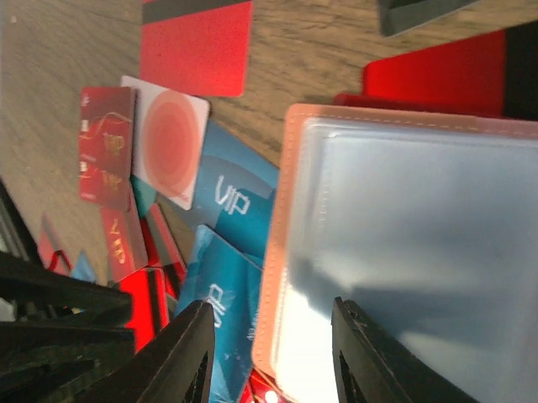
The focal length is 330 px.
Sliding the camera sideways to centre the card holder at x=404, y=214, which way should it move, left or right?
right
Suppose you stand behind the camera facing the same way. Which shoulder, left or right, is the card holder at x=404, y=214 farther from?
left
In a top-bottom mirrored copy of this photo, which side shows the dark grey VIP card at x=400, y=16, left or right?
right
